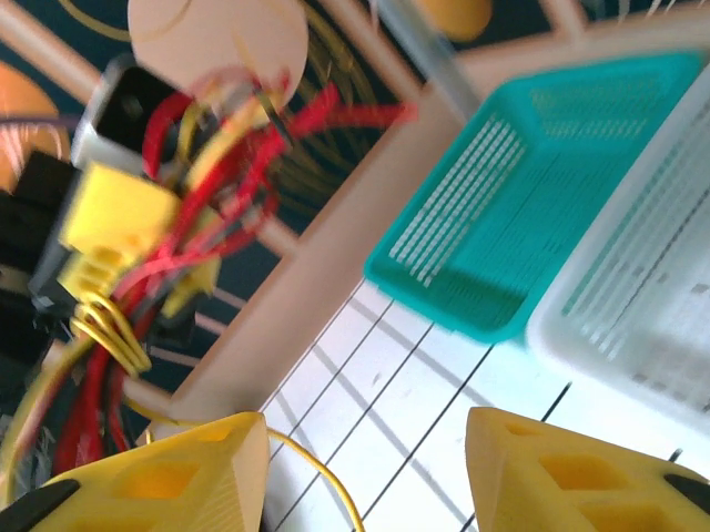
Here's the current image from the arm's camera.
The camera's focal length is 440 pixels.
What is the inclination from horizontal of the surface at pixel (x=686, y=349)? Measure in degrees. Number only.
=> 1
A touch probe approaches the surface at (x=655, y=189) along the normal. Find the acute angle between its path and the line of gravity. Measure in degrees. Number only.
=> 77
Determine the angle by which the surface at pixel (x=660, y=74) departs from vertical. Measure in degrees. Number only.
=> 12
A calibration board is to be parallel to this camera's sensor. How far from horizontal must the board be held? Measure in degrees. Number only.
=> 59
